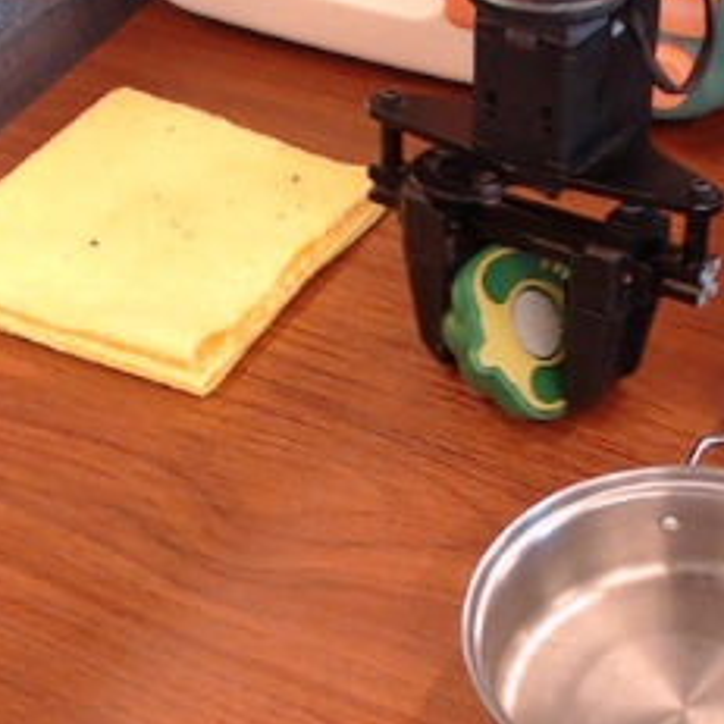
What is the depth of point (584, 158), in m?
0.47
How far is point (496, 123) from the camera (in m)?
0.47
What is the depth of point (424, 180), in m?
0.50
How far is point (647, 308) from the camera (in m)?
0.50
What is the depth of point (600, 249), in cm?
47.2
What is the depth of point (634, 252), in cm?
47.0
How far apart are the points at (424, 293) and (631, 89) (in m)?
0.08
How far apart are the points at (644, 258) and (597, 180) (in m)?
0.02
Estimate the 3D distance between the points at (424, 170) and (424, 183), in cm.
0.6
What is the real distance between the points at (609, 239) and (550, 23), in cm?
5.5
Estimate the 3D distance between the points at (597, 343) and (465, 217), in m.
0.05
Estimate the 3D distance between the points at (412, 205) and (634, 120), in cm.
6.2
